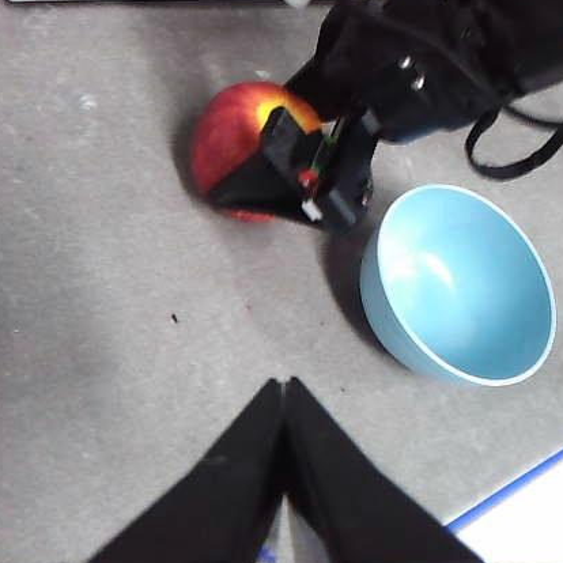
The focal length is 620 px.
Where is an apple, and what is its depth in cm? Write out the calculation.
Location: (234, 118)
Opposite edges: (192, 155), (294, 95)
Apparent size = sqrt((294 - 192)^2 + (155 - 95)^2) = 118 px
True size ≈ 6.6 cm
Distance = focal length * true size / apparent size = 620 * 6.6 / 118 = 34.7 cm
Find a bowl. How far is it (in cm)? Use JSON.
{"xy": [454, 279], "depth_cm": 41.0}
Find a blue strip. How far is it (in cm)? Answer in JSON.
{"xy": [467, 517], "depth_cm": 35.2}
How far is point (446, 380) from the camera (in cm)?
32.9
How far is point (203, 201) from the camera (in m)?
0.36
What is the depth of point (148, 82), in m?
0.39
